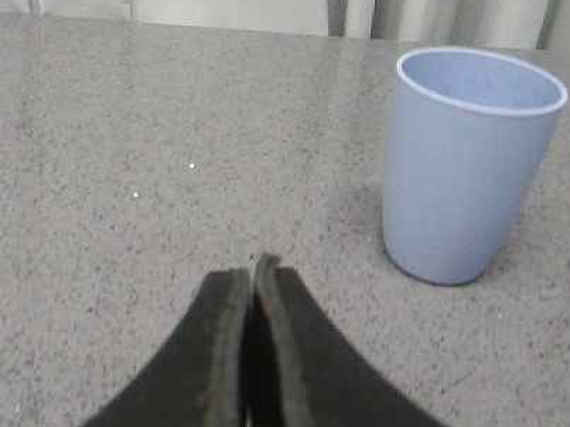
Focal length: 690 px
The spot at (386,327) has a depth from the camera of 33.7 centimeters.
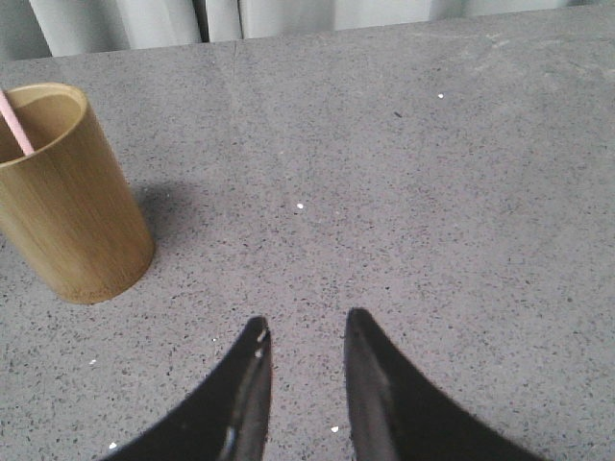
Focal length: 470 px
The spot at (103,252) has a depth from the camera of 30.7 centimeters.
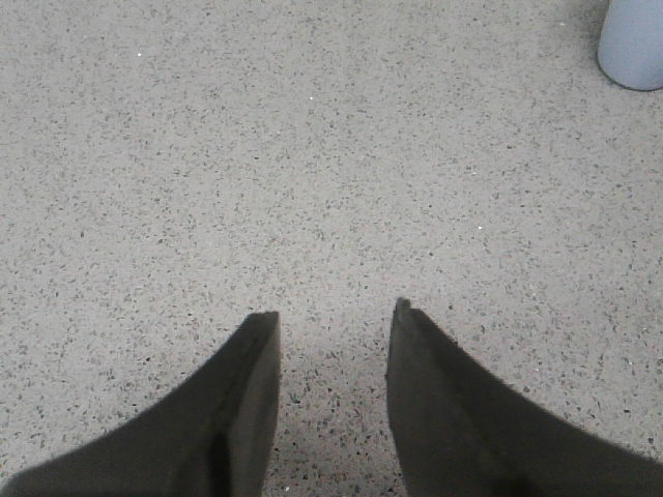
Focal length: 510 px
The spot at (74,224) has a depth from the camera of 31.3 centimeters.
